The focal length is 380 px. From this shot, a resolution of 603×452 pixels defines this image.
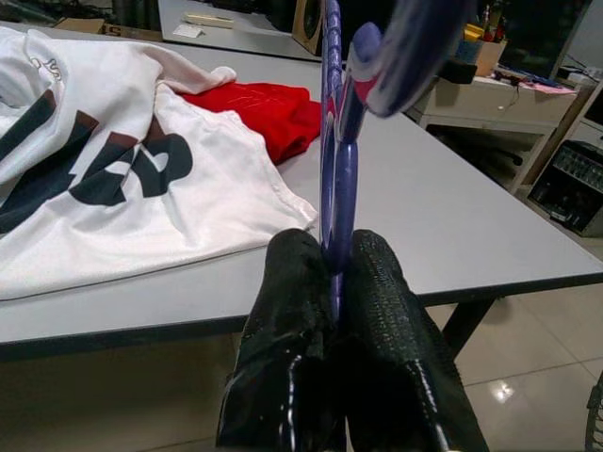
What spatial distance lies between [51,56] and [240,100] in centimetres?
21.7

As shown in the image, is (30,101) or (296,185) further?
(296,185)

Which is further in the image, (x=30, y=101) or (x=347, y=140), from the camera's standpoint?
(x=30, y=101)

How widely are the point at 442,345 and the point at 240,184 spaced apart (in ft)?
0.951

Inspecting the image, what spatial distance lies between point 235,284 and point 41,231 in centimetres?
13.0

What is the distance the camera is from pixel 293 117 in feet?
1.641

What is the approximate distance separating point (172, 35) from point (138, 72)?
0.607 metres

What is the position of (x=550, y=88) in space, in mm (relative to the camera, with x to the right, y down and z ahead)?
(772, -419, 1184)

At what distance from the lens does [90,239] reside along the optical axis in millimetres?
258

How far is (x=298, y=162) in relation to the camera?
0.439 meters

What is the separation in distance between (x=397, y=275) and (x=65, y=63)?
308 mm

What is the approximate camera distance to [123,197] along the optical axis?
28.2cm

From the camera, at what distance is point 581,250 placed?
405mm

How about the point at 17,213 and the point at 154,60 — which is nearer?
the point at 17,213

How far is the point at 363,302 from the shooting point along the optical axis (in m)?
0.068

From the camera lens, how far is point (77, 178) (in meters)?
0.274

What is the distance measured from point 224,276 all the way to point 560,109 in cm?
132.5

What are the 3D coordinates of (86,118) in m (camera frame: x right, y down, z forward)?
(-0.158, -0.077, 0.280)

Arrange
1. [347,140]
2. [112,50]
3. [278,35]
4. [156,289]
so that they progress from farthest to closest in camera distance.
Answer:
[278,35]
[112,50]
[156,289]
[347,140]

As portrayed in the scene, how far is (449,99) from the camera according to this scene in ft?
3.463

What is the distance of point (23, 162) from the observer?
0.822 feet

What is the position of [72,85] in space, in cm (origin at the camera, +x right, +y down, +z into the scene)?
(-16.6, -9.9, 27.5)

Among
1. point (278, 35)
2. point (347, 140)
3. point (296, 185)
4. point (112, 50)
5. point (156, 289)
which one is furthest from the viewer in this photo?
point (278, 35)
